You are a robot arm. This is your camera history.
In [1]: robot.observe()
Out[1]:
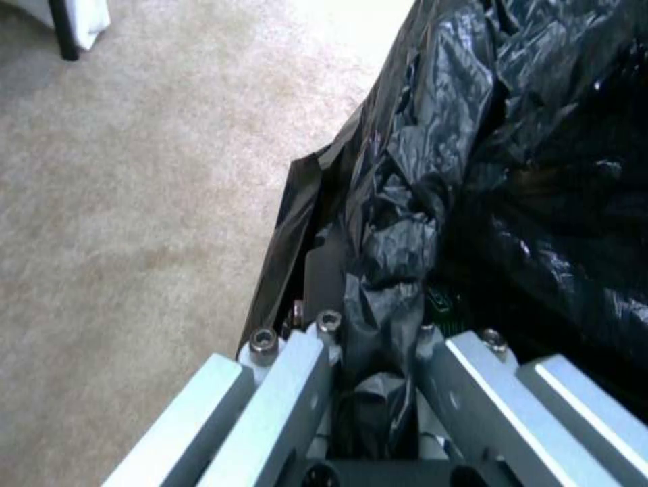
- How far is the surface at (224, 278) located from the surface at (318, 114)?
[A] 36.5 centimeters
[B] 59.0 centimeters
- A
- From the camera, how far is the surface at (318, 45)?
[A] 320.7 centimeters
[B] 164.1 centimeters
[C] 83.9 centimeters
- C
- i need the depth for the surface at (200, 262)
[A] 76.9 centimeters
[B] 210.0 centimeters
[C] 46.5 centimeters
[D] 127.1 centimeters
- C
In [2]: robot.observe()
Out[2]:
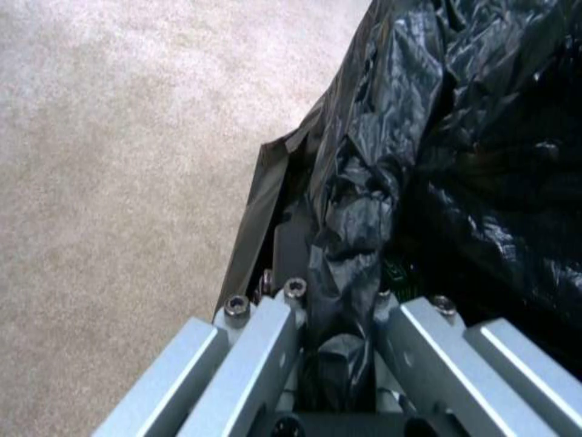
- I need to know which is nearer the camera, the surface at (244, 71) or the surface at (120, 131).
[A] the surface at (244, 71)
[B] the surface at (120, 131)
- B
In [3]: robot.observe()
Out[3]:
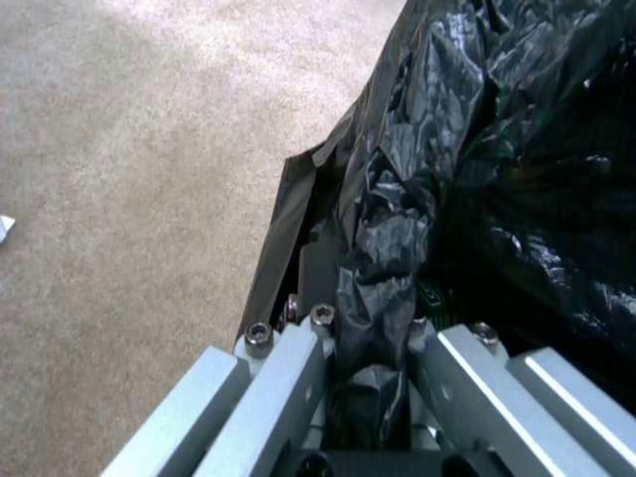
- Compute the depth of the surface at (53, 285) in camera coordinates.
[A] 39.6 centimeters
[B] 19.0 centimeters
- A
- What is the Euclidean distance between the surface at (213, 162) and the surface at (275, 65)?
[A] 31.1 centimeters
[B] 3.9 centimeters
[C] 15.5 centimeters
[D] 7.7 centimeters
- A
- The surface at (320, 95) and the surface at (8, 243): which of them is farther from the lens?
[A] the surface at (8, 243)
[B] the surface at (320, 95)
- B
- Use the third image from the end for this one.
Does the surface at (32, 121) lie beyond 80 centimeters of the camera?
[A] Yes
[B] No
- B
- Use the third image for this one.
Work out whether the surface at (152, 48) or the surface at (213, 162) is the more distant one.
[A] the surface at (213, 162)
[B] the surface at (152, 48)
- B
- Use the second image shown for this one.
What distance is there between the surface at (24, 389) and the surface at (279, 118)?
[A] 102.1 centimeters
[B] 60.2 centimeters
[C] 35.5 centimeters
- B
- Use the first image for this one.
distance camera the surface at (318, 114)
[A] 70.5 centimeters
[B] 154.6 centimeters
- A
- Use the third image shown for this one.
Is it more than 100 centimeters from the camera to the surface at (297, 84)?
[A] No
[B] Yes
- A
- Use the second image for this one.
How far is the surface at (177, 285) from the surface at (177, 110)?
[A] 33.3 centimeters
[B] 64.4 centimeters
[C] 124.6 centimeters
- A
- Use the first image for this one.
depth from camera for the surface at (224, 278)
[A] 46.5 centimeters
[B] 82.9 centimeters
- A
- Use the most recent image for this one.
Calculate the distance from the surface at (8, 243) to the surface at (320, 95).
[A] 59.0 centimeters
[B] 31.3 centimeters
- A
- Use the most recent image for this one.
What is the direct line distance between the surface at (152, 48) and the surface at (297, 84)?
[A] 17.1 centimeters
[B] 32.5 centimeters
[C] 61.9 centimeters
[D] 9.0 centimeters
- B
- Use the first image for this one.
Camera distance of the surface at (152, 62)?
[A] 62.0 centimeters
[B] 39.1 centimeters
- A
